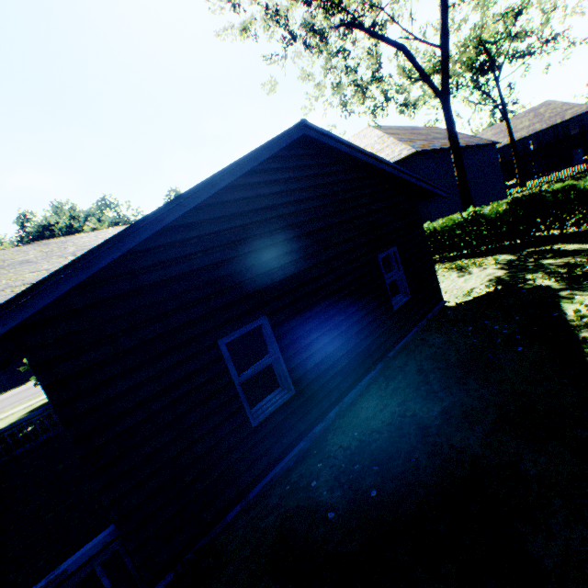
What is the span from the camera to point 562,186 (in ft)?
34.9

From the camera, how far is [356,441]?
4.90 m

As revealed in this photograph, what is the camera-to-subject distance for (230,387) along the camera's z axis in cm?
473

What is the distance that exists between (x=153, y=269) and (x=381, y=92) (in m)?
20.5

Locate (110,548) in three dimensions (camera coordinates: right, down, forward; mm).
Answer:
(-2245, 3112, 3602)

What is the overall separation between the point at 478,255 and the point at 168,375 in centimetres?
1336

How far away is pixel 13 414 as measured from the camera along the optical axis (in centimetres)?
2078

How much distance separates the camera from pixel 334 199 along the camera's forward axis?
273 inches

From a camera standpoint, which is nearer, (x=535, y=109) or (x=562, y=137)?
(x=562, y=137)

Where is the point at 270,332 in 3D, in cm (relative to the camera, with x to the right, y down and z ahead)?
(-43, 69, 534)

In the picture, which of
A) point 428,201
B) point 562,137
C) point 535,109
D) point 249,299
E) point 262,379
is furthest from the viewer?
point 535,109

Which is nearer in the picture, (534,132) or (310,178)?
(310,178)

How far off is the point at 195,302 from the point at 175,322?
418 millimetres

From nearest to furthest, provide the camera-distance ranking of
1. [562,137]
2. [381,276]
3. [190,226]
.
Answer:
[190,226] < [381,276] < [562,137]

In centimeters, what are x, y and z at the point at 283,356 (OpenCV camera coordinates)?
(-20, 116, 549)

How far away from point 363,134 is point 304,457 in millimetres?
26200

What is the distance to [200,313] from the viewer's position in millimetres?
4547

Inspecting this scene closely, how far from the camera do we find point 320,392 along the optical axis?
19.7ft

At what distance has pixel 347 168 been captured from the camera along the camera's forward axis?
7.40 metres

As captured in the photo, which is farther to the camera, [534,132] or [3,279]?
[534,132]

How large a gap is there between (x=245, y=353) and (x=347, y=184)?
8.04 metres

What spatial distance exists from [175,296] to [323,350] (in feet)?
10.6

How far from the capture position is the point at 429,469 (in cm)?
368
